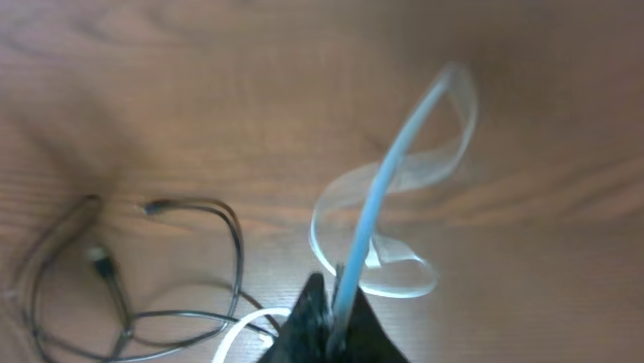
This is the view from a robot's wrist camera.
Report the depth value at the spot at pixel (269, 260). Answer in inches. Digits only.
13.0

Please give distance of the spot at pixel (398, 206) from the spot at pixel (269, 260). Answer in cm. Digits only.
13.6

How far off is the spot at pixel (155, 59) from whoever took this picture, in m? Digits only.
0.368

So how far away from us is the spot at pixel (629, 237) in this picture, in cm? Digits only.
27.6

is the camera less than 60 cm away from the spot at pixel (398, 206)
Yes.

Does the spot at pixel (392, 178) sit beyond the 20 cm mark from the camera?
Yes.

